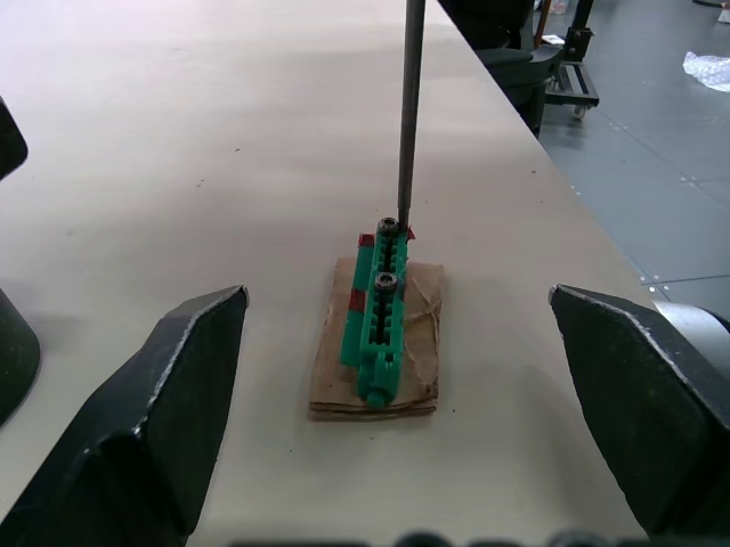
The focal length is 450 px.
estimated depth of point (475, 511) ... 82 millimetres
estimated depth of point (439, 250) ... 138 millimetres
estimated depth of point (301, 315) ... 118 millimetres
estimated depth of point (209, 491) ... 84 millimetres
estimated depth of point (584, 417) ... 91 millimetres
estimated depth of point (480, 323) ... 116 millimetres
